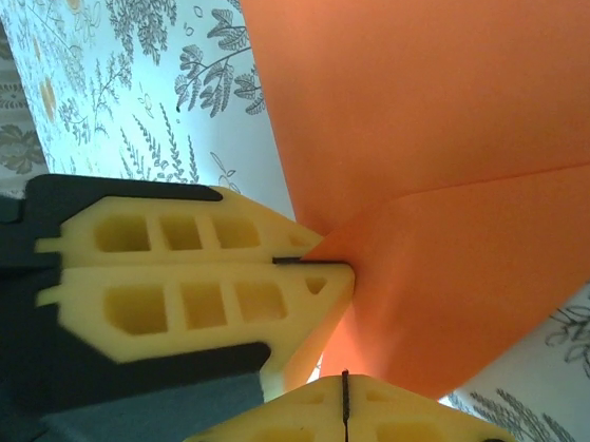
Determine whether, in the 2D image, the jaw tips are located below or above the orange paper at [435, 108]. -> below
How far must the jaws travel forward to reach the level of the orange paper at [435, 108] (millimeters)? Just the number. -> 10
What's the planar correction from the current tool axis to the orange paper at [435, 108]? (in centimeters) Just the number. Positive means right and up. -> (1.7, 6.1)
